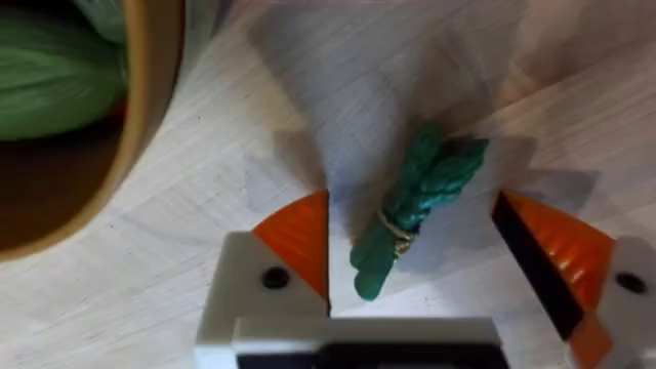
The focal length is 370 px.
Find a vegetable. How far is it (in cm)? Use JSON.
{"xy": [411, 205], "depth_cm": 17.5}
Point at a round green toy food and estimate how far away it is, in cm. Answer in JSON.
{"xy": [51, 71], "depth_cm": 9.9}
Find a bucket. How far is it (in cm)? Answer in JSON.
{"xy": [144, 113], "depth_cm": 7.0}
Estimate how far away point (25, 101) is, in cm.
10.2
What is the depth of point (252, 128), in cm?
17.8
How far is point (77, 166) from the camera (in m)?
0.112
